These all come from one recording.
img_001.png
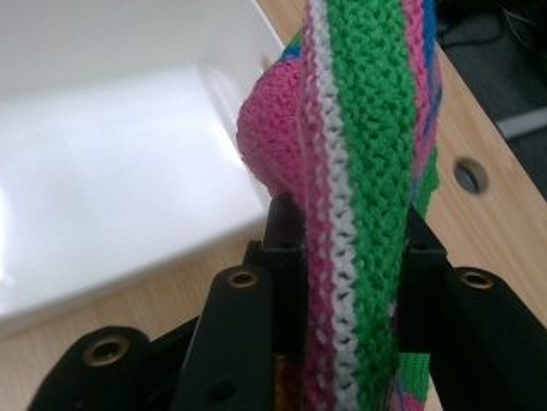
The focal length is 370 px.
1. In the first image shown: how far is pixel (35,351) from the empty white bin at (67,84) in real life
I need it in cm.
21.4 centimeters
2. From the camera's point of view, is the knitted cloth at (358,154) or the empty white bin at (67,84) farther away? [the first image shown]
The empty white bin
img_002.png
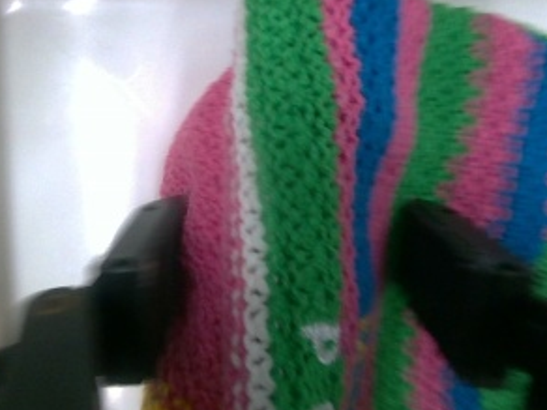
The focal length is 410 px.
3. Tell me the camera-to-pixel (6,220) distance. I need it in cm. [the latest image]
10.6 centimeters
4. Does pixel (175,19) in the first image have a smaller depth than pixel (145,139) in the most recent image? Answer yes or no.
No
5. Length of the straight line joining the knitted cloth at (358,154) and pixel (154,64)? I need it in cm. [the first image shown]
32.8 centimeters
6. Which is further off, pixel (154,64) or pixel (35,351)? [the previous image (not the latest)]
Pixel (154,64)
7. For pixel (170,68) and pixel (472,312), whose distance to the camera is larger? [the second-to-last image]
Pixel (170,68)
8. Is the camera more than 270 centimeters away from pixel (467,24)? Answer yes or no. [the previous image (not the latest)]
No
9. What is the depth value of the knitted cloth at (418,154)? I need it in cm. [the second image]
9.1 centimeters
